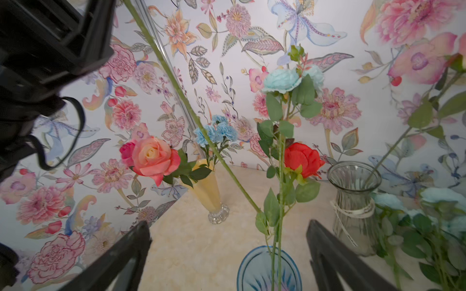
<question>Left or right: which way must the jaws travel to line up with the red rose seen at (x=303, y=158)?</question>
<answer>right</answer>
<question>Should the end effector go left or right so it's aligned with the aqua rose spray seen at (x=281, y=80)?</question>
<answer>right</answer>
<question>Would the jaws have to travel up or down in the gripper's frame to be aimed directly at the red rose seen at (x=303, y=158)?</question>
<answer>down</answer>
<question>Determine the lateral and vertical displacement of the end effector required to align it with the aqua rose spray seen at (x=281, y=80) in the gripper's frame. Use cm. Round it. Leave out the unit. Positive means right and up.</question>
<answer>9, 5</answer>
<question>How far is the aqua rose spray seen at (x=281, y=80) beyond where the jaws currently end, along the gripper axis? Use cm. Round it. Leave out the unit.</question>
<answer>21</answer>
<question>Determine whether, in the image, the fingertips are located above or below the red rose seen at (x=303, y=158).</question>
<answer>below</answer>
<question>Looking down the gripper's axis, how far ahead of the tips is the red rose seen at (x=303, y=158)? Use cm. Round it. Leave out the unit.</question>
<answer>20</answer>
